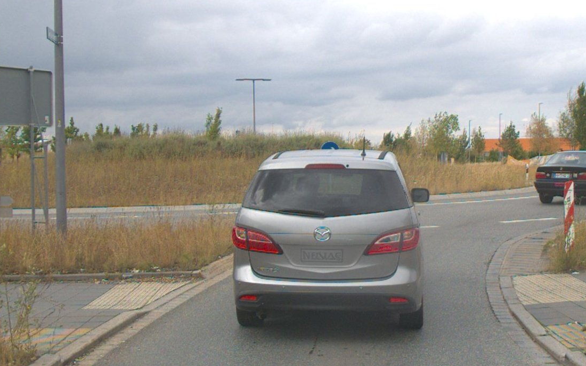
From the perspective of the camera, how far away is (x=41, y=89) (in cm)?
1428

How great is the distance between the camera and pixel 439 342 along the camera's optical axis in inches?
289

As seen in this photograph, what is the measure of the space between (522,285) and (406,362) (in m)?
4.00

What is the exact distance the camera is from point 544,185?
21.4 metres

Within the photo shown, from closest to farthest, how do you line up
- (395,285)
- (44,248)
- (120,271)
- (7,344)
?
(7,344), (395,285), (120,271), (44,248)

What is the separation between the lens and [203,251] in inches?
487

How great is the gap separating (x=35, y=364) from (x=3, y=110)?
838 centimetres

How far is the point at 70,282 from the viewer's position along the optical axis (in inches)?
433

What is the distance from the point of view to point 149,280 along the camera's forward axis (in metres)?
10.9

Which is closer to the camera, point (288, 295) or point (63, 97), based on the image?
point (288, 295)

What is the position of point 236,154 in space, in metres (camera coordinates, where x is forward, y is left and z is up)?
(30.29, 1.99, 0.94)

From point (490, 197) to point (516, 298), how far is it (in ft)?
52.2

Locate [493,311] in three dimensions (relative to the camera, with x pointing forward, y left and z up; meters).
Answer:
(8.68, -2.03, -1.25)

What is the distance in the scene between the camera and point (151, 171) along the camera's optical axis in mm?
28085

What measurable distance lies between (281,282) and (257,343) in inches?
21.0

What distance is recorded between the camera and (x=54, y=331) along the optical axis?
7537 millimetres

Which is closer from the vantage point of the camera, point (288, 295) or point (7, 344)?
point (7, 344)

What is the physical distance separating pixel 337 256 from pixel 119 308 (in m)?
2.95

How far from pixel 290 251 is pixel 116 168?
21.7 metres

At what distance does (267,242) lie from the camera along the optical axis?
7314 mm

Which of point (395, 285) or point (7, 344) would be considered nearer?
point (7, 344)

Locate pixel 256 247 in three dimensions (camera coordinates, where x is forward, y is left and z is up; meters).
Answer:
(7.30, 0.31, -0.53)

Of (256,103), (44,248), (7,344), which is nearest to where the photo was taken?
(7,344)
